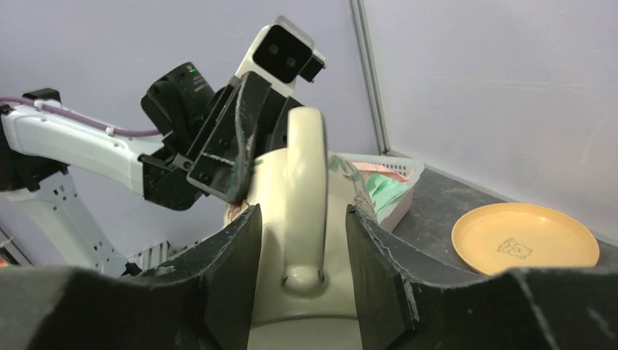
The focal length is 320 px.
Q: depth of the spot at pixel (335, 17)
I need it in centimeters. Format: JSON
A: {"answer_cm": 85.8}
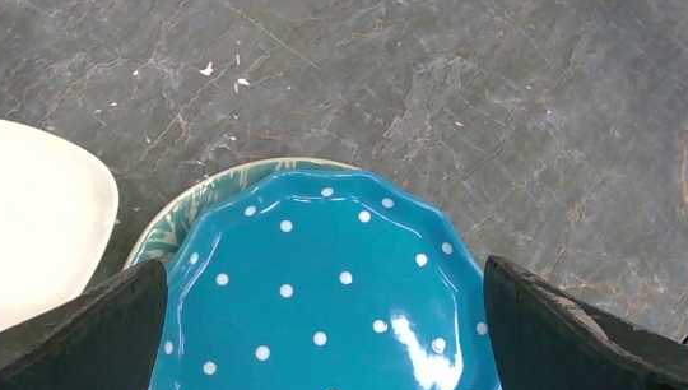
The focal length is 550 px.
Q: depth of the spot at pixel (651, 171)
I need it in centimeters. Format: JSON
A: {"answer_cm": 44.3}
